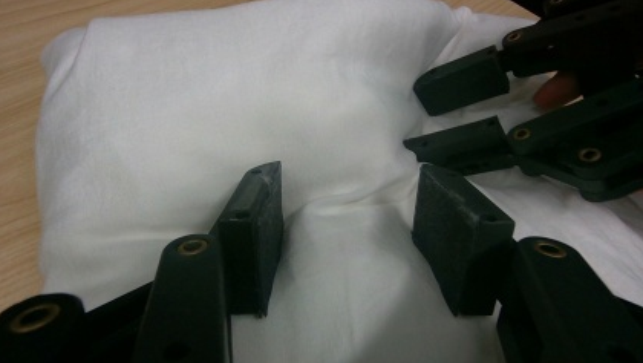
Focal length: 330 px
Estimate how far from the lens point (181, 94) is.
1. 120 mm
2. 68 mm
1
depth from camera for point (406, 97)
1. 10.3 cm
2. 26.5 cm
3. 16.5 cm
3
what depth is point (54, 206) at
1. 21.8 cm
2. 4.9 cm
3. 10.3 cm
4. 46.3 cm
3
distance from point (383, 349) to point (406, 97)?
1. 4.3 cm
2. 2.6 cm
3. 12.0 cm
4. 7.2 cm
3
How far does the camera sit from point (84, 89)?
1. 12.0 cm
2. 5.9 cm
1
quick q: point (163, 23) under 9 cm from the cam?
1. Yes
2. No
2
